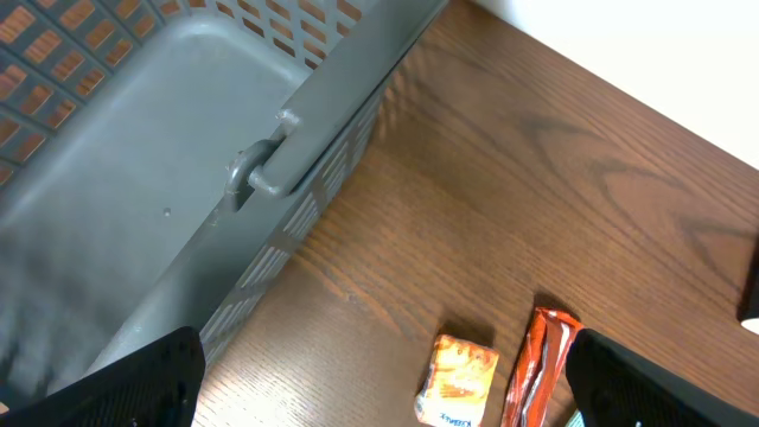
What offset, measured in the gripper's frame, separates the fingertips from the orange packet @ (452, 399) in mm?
Right: 59 millimetres, down: 208 millimetres, forward: 149 millimetres

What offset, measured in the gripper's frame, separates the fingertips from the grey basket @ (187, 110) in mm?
Left: 173 millimetres, up: 5 millimetres, forward: 274 millimetres

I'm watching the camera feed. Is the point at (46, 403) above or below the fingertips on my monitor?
Below

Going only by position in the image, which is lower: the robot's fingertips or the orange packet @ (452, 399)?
The orange packet @ (452, 399)

